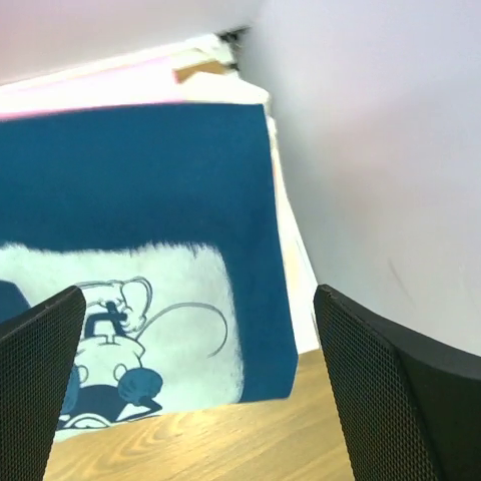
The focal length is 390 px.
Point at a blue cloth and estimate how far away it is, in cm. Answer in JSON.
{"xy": [142, 205], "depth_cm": 23.6}
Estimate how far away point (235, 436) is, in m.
0.350
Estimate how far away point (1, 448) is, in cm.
9.1
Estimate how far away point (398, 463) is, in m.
0.083
